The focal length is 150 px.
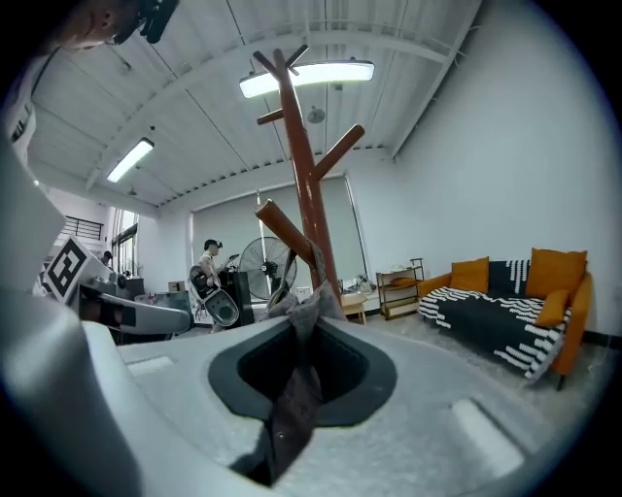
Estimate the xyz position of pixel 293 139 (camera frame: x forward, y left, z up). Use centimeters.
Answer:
(19.3, 2.4, 16.3)

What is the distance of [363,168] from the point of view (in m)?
2.375

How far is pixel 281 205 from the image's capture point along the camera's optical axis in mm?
2679

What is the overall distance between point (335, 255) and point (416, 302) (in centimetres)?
147.2

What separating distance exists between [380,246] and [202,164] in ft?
10.760

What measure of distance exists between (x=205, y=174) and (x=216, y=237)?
4.140 feet

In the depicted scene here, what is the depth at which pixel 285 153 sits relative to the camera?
2236 millimetres

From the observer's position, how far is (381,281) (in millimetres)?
2085

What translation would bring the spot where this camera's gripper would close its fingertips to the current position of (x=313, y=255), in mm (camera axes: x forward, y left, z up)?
(49, -12, 43)

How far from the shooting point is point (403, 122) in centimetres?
160.3

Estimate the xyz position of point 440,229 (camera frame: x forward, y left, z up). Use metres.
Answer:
(1.665, -1.869, 0.243)

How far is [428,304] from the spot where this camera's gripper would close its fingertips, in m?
1.899

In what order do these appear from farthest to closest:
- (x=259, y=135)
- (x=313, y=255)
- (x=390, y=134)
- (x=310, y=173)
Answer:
1. (x=390, y=134)
2. (x=259, y=135)
3. (x=310, y=173)
4. (x=313, y=255)

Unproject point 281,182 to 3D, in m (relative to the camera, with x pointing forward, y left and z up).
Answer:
(2.491, 0.495, 1.166)

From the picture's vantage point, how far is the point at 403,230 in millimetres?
2181

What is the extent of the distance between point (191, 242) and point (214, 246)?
1423mm

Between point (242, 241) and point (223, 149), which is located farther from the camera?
point (242, 241)

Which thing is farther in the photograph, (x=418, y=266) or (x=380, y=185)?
(x=380, y=185)

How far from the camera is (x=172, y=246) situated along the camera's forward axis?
101.21 inches

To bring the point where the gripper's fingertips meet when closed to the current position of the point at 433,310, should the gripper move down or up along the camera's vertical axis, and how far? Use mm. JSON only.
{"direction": "down", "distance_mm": 624}

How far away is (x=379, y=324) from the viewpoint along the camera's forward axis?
1731 millimetres

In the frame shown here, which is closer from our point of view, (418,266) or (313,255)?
(313,255)

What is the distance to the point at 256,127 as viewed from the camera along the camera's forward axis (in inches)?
62.76

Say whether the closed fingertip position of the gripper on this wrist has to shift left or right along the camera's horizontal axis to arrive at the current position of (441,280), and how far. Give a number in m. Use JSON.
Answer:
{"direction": "right", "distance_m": 1.663}

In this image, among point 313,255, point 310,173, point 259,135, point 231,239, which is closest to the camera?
point 313,255

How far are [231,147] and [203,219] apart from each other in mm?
1756

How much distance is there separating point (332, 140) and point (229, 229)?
2.500 m
